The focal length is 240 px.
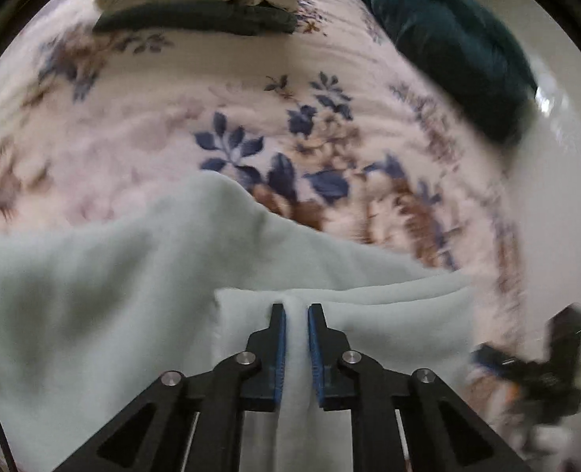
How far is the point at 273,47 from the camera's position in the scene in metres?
0.243

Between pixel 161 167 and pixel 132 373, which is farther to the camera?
pixel 161 167

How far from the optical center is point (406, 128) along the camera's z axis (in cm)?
31.5

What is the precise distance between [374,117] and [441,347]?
11.44 inches

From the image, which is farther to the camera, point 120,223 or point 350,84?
point 350,84

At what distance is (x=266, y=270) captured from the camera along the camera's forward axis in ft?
0.575

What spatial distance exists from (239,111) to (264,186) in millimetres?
82

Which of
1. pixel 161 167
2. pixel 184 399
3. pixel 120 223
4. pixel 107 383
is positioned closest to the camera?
pixel 184 399

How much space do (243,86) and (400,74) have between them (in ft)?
1.142

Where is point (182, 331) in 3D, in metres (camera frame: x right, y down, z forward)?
(-0.067, 0.058, 0.128)

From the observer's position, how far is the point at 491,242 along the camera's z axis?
1.263 ft

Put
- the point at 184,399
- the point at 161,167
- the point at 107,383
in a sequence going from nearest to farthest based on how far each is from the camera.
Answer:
the point at 184,399, the point at 107,383, the point at 161,167

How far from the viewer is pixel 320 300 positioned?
0.154m

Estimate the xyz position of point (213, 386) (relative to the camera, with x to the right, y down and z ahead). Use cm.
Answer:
(-2.5, 4.8, 6.3)

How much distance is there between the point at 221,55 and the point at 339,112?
157mm

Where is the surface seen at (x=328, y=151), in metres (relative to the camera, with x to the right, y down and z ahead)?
(0.040, -0.089, 0.239)

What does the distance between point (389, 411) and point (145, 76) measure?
29.7 centimetres

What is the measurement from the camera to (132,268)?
0.126m

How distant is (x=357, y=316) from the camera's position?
0.489 feet

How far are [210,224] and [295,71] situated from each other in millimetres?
228

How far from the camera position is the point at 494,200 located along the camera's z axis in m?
0.449

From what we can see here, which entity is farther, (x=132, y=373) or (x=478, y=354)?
(x=478, y=354)

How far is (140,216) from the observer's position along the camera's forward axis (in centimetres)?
13.8
